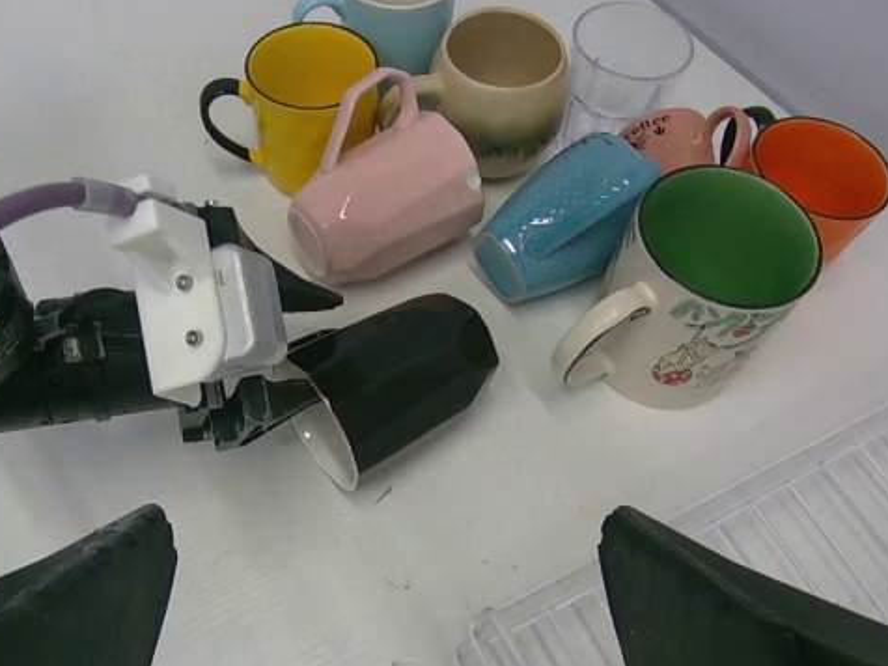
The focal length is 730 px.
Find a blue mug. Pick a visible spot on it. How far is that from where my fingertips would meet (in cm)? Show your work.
Where the fingertips would meet: at (387, 522), depth ≈ 14.9 cm
Blue mug: at (555, 234), depth ≈ 44.1 cm
Forward = object depth − fingertip depth = 44.1 − 14.9 = 29.2 cm
Right of the fingertips ≈ 9.9 cm
Down from the fingertips ≈ -14.0 cm
Total distance = √(forward² + right² + down²) = √(29.2² + 9.9² + (-14.0)²) = 33.9 cm
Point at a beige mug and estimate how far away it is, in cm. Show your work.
Location: (476, 56)
Edges: (448, 32), (553, 137)
Size in pixels = √((553 − 448)² + (137 − 32)²) = 148 px
True size ≈ 10.2 cm
Distance from the camera = focal length × true size ÷ size in pixels = 730 × 10.2 ÷ 148 = 50.3 cm
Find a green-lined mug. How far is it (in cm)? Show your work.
Location: (721, 252)
Edges: (636, 400), (763, 180)
Size in pixels = √((763 − 636)² + (400 − 180)²) = 254 px
True size ≈ 14.4 cm
Distance from the camera = focal length × true size ÷ size in pixels = 730 × 14.4 ÷ 254 = 41.4 cm
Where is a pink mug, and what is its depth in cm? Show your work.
Location: (385, 202)
Edges: (289, 217), (459, 132)
Size in pixels = √((459 − 289)² + (217 − 132)²) = 190 px
True size ≈ 11.9 cm
Distance from the camera = focal length × true size ÷ size in pixels = 730 × 11.9 ÷ 190 = 45.7 cm
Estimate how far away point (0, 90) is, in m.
0.576
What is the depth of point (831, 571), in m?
0.421
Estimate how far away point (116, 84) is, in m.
0.583
